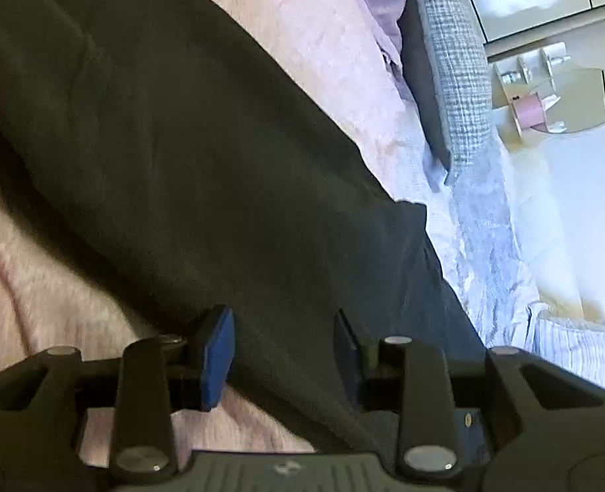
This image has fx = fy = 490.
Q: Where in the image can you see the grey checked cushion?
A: x=461, y=68
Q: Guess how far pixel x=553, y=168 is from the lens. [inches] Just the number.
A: 68.7
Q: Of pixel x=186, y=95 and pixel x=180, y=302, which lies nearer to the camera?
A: pixel x=180, y=302
